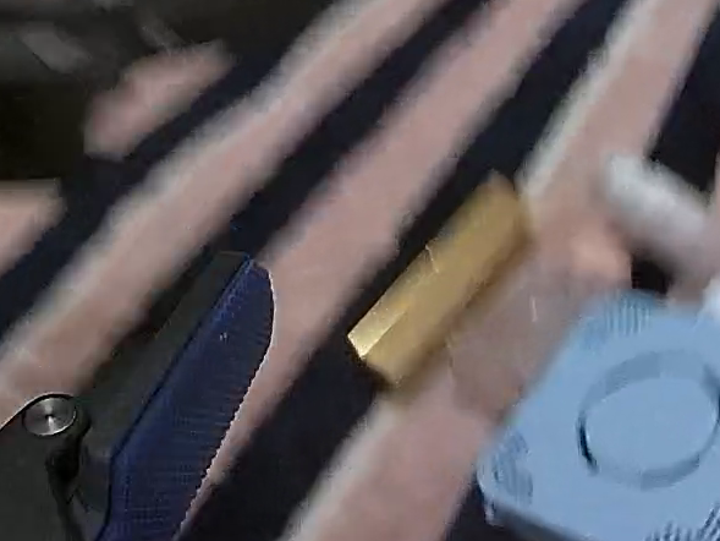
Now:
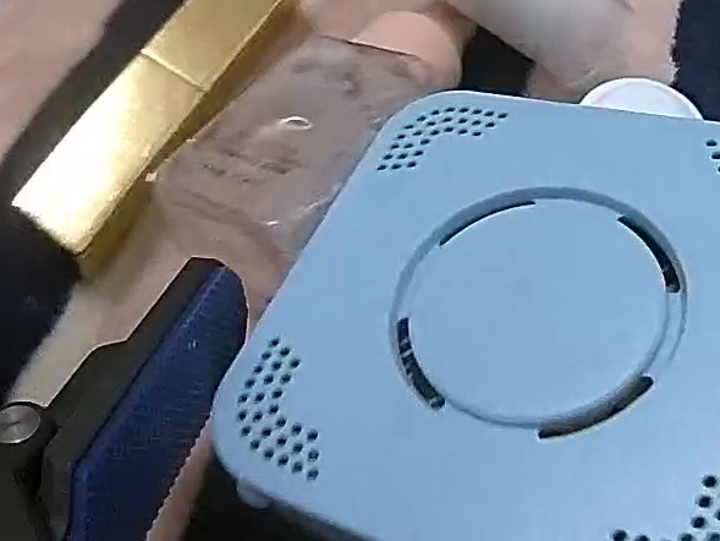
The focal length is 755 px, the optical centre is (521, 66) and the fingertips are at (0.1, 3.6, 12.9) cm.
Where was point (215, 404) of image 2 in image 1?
[479, 462]
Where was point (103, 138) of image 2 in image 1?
[408, 310]
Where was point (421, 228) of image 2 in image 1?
[597, 374]
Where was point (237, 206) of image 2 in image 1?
[497, 359]
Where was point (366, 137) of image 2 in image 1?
[572, 322]
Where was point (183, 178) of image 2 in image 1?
[463, 339]
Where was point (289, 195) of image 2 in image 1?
[527, 353]
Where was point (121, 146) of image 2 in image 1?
[420, 316]
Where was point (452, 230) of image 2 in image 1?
[615, 379]
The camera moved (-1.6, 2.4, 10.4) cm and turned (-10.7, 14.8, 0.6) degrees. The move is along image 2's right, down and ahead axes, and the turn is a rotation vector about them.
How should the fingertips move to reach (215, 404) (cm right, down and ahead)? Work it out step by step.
In image 1: (479, 462)
Lens distortion: too large to triangulate
Depth ≈ 9.7 cm
Right of the camera ≈ -4.5 cm
Down from the camera ≈ 5.0 cm
From the fingertips = (right, down, depth) - fingertips = (-4.5, 5.0, 9.7) - (0.1, 3.6, 12.9) = (-4.6, 1.4, -3.2) cm
Between the fingers? maybe
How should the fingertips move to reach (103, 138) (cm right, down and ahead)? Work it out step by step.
In image 1: (408, 310)
Lens distortion: too large to triangulate
Depth ≈ 13.5 cm
Right of the camera ≈ -8.4 cm
Down from the camera ≈ 1.5 cm
From the fingertips = (right, down, depth) - fingertips = (-8.4, 1.5, 13.5) - (0.1, 3.6, 12.9) = (-8.5, -2.1, 0.6) cm
Between the fingers? no
